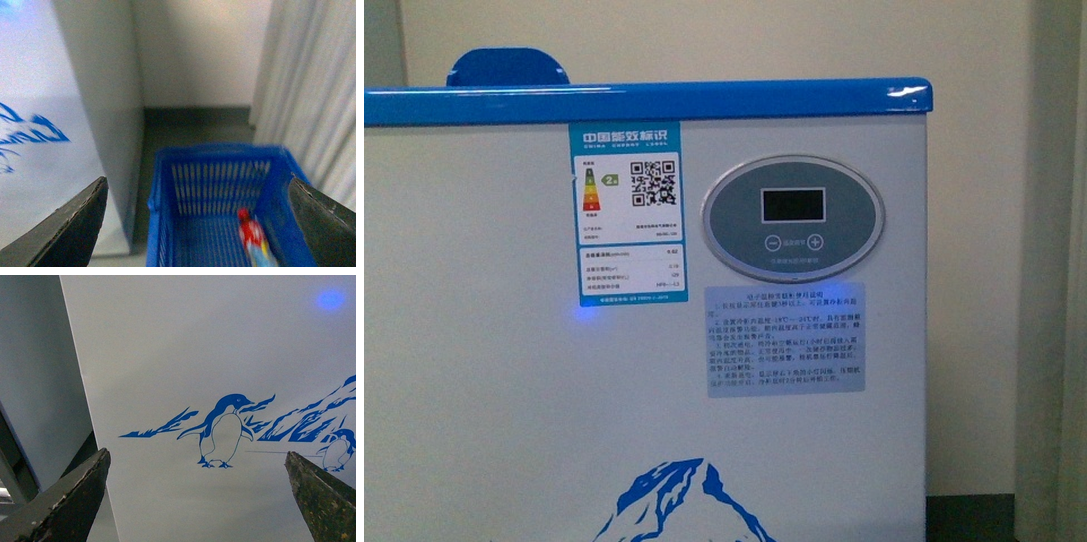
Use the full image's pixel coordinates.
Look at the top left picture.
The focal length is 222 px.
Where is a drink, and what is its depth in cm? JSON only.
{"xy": [251, 233], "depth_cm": 56.5}
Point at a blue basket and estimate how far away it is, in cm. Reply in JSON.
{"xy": [158, 184], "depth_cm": 46.7}
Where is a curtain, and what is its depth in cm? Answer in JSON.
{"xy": [311, 83], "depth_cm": 50.6}
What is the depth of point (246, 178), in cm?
56.3
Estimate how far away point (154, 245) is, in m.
0.37
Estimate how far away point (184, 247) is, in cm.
58.1
